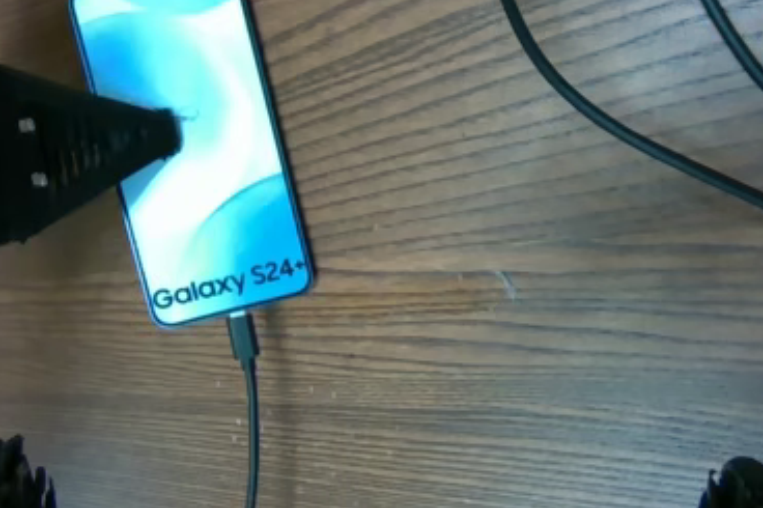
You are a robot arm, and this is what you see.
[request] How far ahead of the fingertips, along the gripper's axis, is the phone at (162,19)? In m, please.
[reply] Looks like 0.246 meters.
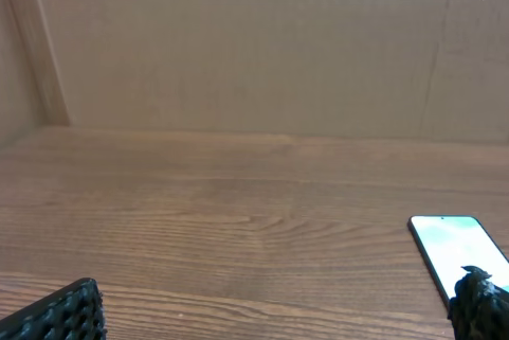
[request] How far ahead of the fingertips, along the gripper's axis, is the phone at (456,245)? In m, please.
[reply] Looks like 0.212 meters.
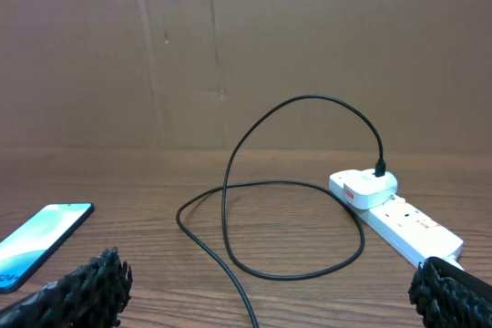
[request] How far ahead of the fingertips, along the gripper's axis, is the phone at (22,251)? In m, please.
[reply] Looks like 0.206 meters.
